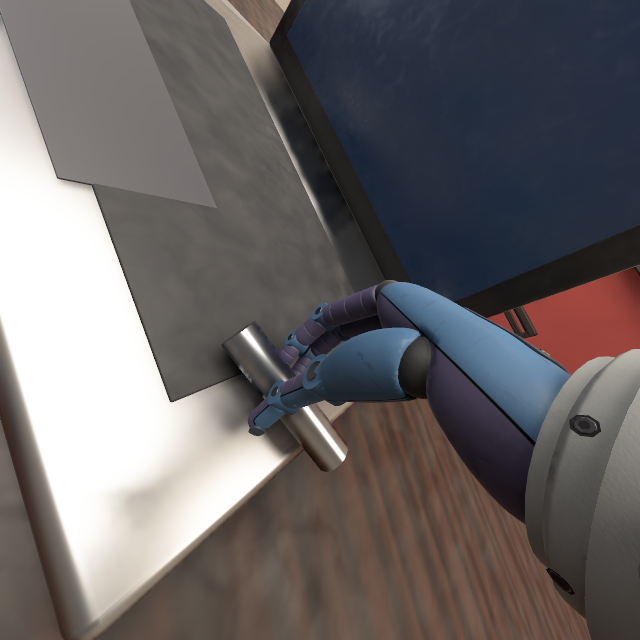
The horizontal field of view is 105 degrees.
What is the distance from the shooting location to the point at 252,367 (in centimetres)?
15.8

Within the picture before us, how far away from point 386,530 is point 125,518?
0.255 meters

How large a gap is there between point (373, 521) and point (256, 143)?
480mm

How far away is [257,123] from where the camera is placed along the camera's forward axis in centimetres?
35.5

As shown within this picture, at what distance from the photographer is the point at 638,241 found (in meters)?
0.279

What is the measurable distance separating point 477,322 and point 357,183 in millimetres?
467

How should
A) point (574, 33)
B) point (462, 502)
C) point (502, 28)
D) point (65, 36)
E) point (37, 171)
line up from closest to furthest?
1. point (37, 171)
2. point (65, 36)
3. point (574, 33)
4. point (502, 28)
5. point (462, 502)

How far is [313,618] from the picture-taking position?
0.179m

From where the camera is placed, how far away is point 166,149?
8.59 inches

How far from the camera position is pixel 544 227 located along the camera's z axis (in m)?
0.322

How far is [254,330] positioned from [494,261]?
14.72 inches

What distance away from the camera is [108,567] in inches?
4.25

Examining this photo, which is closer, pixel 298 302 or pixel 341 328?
pixel 341 328

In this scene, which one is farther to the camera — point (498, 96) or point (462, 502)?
point (462, 502)

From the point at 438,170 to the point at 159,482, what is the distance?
492 mm

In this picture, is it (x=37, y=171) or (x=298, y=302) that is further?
(x=298, y=302)

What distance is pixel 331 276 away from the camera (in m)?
0.333

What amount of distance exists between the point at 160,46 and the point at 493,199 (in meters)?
0.452

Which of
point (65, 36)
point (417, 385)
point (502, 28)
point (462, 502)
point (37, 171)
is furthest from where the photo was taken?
point (462, 502)

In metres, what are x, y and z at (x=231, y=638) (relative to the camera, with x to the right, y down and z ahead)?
(-0.053, 0.189, 0.144)

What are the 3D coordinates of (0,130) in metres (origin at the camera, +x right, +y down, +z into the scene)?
(-0.186, -0.111, 0.142)

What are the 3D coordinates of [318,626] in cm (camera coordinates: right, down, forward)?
(-0.1, 22.6, 17.9)

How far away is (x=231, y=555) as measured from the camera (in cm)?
15.9
